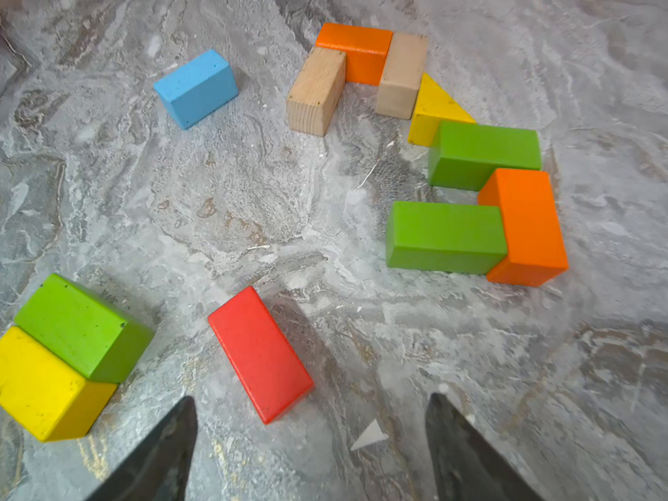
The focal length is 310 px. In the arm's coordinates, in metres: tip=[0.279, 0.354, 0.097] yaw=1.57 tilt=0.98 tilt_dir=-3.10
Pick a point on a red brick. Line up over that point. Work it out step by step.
Red brick: pixel (260, 355)
Where the gripper would land: (324, 418)
Offset right in the picture ≈ -0.030 m
Offset up in the picture ≈ 0.024 m
Picture right, in the arm's axes = (cos(yaw), sin(yaw)) = (cos(1.57), sin(1.57)) = (0.001, 1.000)
Picture up, in the arm's axes = (-sin(yaw), cos(yaw)) = (-1.000, 0.001)
Move = offset right · picture right + offset up · picture up = -0.030 · (0.001, 1.000) + 0.024 · (-1.000, 0.001) = (-0.024, -0.030) m
New position = tip + move = (0.279, 0.354) + (-0.024, -0.030) = (0.255, 0.324) m
Length of the move = √((-0.024)² + (-0.030)²) = 0.038 m
Lined up to begin with (within 0.02 m)? 0.038 ≥ 0.02, so no
